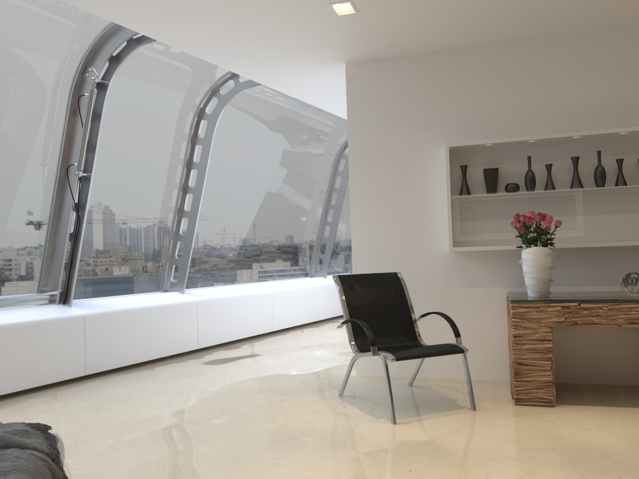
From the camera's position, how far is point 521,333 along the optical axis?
394 centimetres

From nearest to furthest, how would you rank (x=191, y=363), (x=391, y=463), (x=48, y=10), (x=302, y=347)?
(x=391, y=463), (x=48, y=10), (x=191, y=363), (x=302, y=347)

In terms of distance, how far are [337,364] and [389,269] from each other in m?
1.26

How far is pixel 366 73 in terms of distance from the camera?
510 centimetres

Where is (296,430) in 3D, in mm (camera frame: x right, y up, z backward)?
(-146, -1227, -3551)

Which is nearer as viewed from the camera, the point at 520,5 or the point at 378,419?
the point at 378,419

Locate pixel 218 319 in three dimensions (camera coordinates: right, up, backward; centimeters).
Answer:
(-126, -100, -690)

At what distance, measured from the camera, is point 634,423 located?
3.47 meters

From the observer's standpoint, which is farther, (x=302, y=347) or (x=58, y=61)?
(x=302, y=347)

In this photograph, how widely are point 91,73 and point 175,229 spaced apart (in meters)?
2.18

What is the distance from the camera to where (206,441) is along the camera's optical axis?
3.39m

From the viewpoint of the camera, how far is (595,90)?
4532 mm

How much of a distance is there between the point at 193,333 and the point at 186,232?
3.95 ft

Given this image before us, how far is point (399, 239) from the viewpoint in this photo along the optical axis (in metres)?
4.99

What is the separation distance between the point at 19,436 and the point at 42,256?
3.67 meters

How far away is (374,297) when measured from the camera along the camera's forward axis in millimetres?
4469

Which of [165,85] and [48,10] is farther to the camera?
[165,85]

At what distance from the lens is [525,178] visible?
178 inches

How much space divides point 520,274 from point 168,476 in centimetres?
286

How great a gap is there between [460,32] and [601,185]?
1665 mm

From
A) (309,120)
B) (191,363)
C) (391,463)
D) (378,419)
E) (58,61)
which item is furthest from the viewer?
(309,120)

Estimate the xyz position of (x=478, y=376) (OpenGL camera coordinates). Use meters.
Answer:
(1.37, -1.18, -4.77)

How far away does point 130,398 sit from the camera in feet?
14.9
